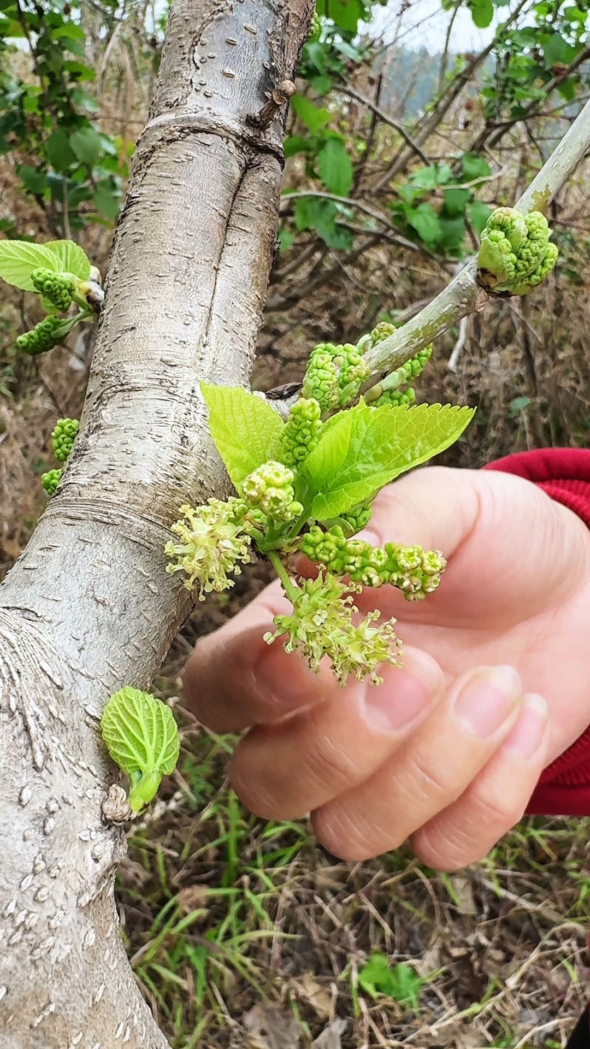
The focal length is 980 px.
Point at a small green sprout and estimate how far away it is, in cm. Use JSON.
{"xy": [141, 741], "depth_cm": 19.8}
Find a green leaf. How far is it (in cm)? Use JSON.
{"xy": [377, 450], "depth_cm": 21.5}
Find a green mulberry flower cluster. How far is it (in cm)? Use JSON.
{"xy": [375, 561], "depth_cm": 21.6}
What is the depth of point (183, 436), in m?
0.23
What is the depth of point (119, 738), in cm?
19.8
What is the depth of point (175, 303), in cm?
25.3
